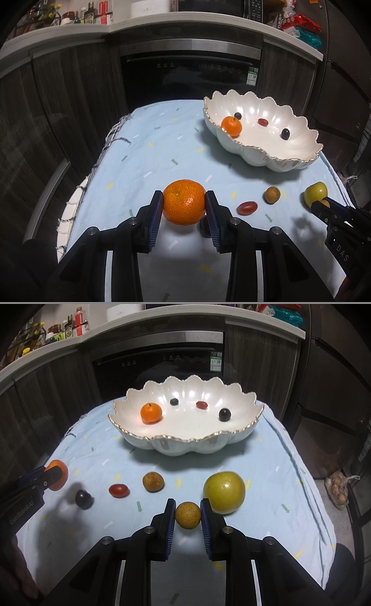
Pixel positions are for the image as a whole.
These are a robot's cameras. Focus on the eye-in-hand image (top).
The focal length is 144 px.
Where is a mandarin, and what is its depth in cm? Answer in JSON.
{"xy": [183, 205], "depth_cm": 10.9}
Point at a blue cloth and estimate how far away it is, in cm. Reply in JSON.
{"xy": [144, 162], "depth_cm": 24.4}
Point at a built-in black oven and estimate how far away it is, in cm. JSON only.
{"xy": [187, 76], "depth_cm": 51.8}
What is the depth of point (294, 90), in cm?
47.1
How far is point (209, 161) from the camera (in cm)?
24.9
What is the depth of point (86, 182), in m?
0.210
